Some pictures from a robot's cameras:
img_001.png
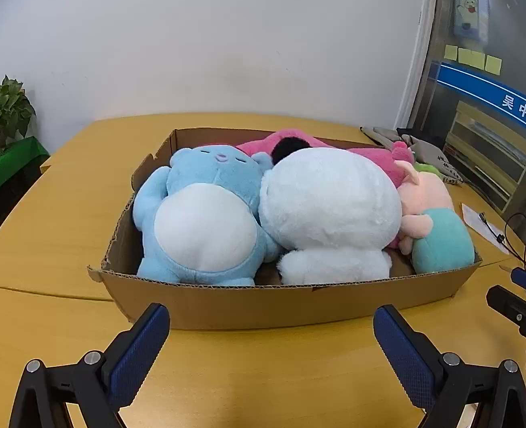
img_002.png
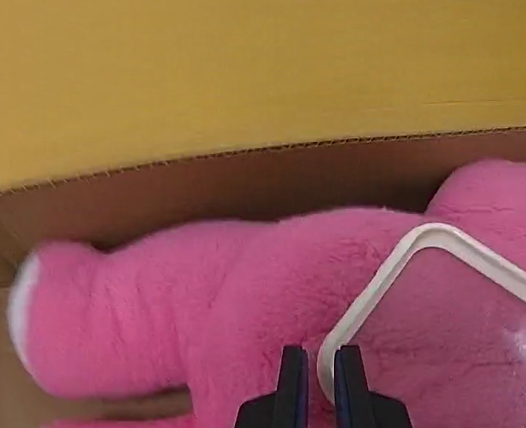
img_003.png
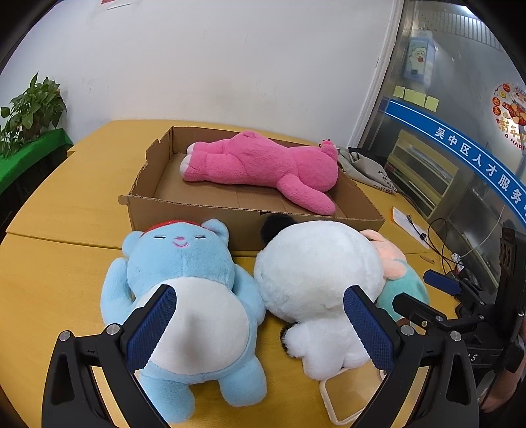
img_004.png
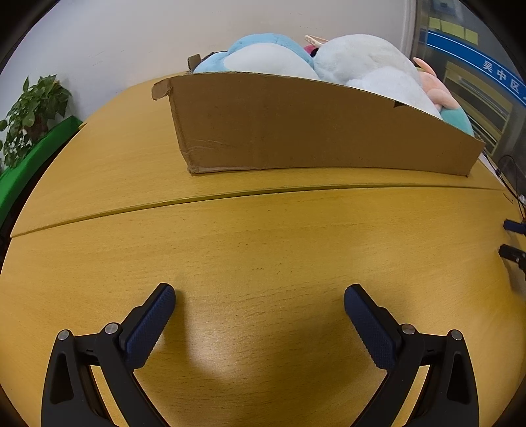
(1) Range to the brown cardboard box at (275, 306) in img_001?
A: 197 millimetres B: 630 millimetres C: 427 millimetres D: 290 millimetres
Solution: A
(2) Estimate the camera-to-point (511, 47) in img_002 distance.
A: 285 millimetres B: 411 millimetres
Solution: B
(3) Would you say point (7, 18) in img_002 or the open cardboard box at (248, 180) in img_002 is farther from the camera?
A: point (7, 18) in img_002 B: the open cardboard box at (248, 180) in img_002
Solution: A
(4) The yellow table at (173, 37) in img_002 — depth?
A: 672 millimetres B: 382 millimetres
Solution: B
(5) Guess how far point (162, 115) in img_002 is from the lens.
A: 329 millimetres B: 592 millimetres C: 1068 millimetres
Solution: A
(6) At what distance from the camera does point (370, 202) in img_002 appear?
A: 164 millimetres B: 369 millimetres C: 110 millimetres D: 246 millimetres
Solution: D
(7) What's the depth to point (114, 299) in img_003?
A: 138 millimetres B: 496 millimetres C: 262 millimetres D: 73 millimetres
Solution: A
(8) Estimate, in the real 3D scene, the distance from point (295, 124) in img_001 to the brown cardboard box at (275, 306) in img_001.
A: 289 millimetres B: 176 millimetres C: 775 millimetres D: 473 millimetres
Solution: C
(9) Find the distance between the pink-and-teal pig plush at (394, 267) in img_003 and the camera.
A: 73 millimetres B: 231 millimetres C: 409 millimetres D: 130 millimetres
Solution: B
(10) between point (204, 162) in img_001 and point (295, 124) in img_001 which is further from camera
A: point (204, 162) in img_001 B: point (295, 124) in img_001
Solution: B
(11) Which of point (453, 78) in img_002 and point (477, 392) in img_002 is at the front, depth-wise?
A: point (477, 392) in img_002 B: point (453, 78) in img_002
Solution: A
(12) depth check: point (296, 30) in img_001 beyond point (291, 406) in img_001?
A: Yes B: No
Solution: A
